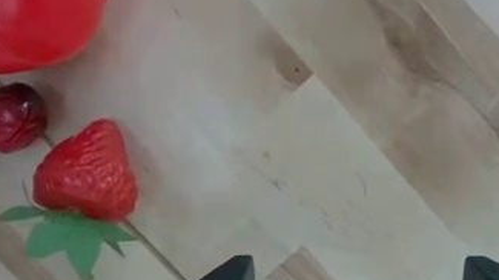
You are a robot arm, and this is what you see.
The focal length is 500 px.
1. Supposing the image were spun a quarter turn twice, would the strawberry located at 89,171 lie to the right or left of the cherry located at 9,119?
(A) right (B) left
(B)
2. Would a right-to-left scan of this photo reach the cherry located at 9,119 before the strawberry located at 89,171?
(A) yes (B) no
(B)
